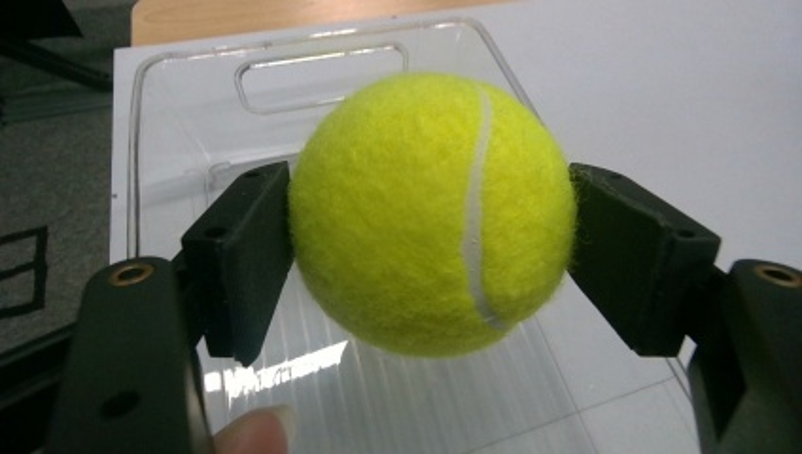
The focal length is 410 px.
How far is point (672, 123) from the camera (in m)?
0.285
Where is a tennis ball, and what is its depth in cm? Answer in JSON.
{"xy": [432, 207], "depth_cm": 8.3}
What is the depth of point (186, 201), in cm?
22.9
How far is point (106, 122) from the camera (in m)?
1.101
